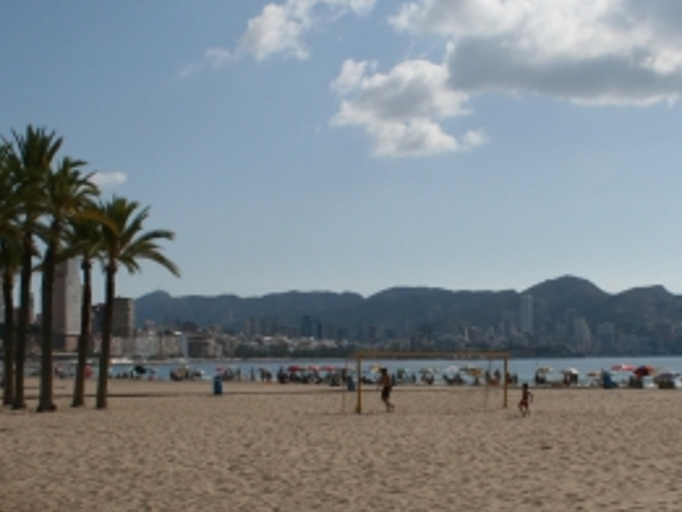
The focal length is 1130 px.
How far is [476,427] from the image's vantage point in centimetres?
2713

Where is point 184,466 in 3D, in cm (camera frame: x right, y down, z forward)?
(-241, 327, 1757)

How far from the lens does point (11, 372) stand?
3791 centimetres

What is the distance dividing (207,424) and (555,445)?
9.93 m

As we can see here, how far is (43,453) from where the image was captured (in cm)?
2020

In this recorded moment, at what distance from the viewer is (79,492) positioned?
47.8 feet

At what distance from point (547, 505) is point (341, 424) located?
15.8 m

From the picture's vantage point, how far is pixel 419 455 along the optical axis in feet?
62.5

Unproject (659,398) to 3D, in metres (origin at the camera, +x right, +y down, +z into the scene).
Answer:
(12.84, 5.74, 44.21)

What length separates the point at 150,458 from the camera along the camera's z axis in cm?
1890

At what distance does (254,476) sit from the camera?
52.5 ft

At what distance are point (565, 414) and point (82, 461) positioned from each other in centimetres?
1789

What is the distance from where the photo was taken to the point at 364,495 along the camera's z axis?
13.8 metres

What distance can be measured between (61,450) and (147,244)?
17.1 meters

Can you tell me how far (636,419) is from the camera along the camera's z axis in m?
29.1

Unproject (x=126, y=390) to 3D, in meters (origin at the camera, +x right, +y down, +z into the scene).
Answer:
(-10.46, 6.70, 56.45)
